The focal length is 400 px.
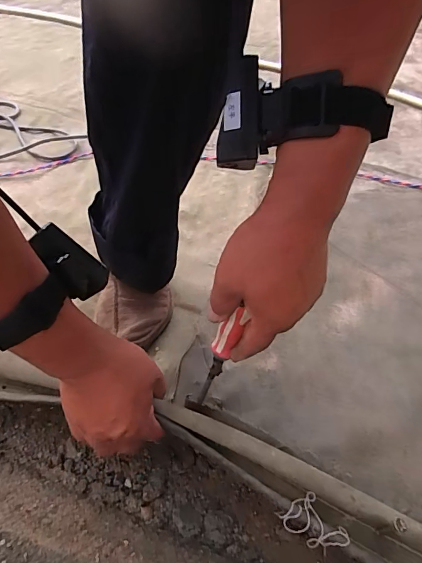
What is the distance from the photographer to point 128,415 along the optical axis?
329mm

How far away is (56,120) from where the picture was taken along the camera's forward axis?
0.970 meters

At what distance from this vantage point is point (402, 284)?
26.26 inches

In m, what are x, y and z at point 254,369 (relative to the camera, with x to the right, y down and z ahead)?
(0.055, 0.114, 0.512)

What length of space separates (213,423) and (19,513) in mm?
199

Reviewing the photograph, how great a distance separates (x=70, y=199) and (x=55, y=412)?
44.9 centimetres

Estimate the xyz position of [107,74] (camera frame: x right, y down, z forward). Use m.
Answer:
(-0.090, -0.178, 0.347)

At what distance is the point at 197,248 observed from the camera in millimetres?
692

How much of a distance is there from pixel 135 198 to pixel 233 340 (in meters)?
0.175

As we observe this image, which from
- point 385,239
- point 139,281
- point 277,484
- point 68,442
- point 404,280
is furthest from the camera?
point 385,239

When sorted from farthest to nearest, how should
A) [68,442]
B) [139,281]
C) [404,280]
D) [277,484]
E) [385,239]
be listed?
[385,239]
[404,280]
[139,281]
[68,442]
[277,484]

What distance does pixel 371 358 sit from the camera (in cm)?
55.8

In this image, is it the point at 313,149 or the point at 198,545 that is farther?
the point at 198,545

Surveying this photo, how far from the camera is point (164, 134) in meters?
0.363

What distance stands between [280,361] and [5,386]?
33.7cm

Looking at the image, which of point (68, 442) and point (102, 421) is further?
point (68, 442)

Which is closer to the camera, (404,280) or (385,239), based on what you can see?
(404,280)

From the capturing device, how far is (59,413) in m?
0.439

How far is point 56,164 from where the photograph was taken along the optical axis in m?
0.809

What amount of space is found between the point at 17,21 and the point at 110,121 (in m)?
1.477

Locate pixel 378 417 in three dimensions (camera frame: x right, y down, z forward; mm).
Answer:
(202, 165, 488)

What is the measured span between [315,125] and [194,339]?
34.4cm

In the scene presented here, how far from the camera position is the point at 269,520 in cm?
39.4
